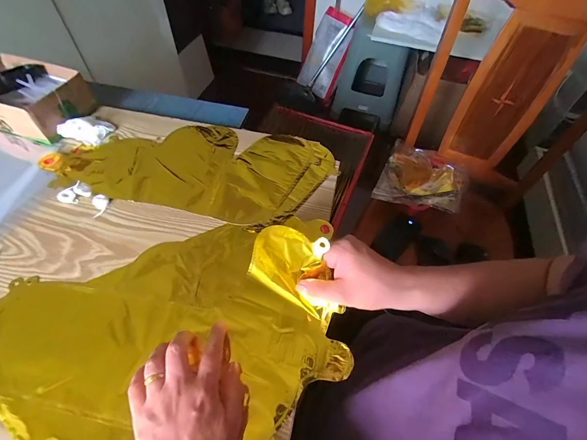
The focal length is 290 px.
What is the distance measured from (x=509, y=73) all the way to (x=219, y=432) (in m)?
1.048

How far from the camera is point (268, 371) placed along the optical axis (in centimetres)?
31.8

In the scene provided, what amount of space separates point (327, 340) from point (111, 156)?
0.462 m

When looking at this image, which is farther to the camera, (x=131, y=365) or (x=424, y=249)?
(x=424, y=249)

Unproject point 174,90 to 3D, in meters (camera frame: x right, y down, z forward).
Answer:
(-0.622, -0.681, 1.534)

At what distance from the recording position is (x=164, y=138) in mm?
538

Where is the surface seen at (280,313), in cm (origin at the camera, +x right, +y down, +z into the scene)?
(-1.6, 11.1, 35.0)

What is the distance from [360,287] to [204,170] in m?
0.328

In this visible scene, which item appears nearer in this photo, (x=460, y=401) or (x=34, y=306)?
(x=460, y=401)

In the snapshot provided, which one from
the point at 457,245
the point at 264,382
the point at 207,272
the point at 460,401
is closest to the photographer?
the point at 460,401

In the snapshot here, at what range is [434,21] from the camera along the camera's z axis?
155.4 centimetres

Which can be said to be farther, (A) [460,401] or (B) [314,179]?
(B) [314,179]

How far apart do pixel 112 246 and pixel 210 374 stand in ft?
0.779

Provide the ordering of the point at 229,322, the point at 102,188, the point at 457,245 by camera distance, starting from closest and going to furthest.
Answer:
the point at 229,322 → the point at 102,188 → the point at 457,245

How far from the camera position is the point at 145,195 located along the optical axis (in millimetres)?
460

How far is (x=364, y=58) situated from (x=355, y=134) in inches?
33.85

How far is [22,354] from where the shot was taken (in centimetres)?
32.0

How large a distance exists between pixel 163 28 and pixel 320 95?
3.365ft

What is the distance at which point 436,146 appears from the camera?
86.35 inches

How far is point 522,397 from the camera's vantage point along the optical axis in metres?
0.178

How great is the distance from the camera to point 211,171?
19.34 inches

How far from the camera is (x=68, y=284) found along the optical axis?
1.210ft

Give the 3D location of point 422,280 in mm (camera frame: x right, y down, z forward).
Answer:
(137, 64, 311)
